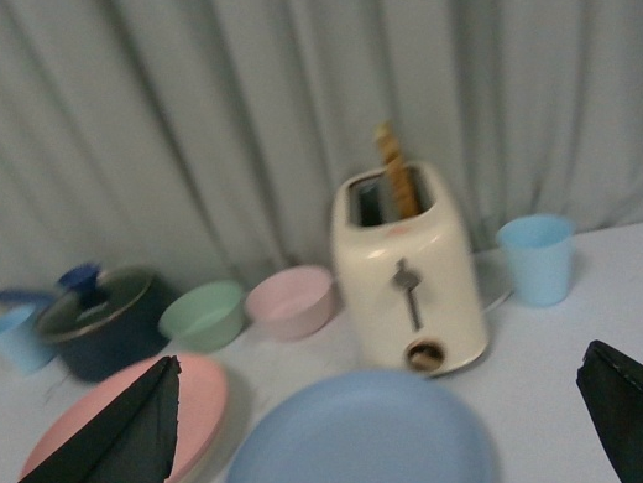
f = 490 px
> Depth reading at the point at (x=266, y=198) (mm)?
Its depth is about 662 mm.
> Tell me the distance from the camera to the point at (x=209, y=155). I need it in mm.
644 mm.
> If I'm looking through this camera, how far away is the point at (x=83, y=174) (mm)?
Approximately 668 mm.
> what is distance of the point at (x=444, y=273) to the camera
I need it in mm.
About 447 mm from the camera.
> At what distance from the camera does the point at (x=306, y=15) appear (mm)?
Depth: 525 mm.
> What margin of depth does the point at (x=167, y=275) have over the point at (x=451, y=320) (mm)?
Approximately 288 mm.
